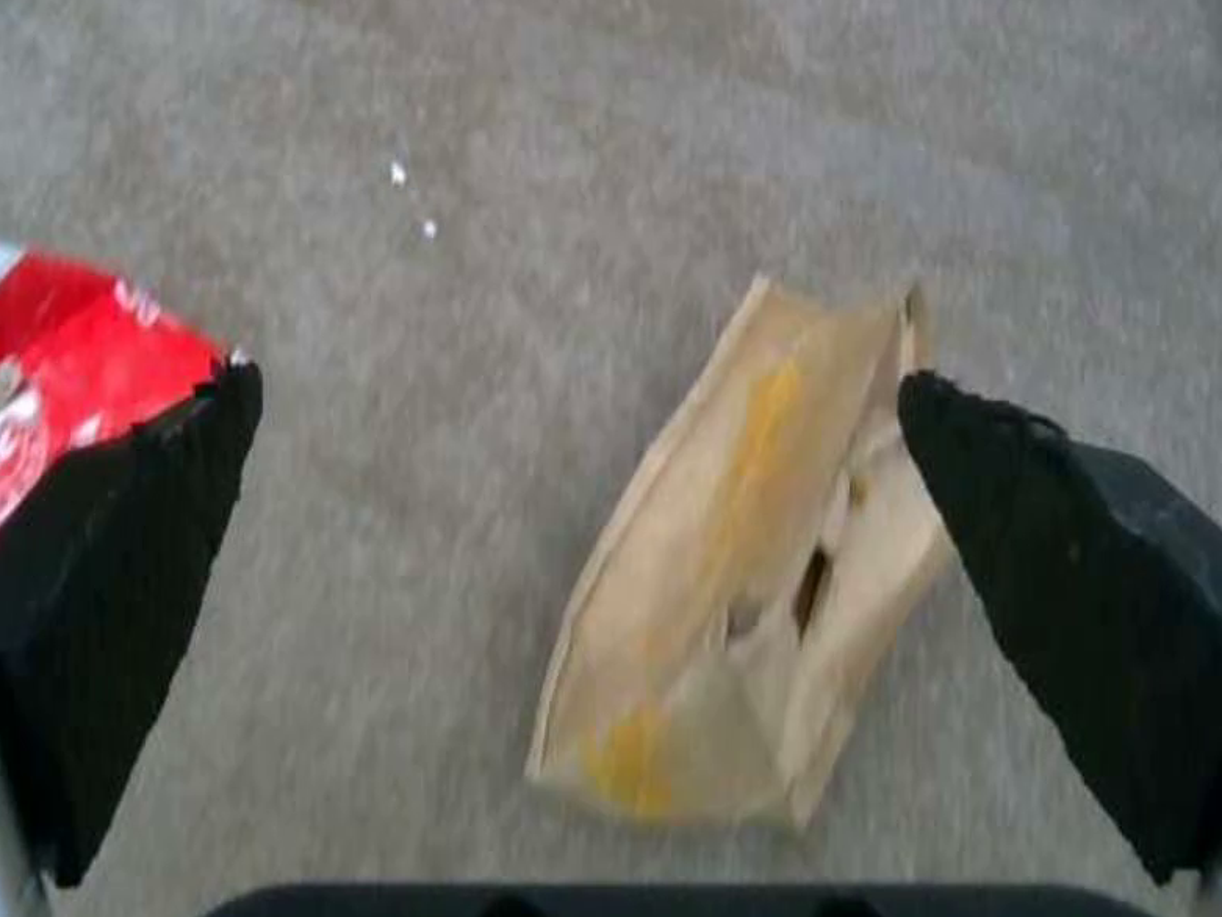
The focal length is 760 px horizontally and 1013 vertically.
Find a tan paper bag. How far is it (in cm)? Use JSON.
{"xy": [773, 542], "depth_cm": 23.5}
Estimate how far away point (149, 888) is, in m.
0.24
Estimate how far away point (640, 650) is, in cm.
23.1
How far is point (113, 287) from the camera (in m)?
0.30
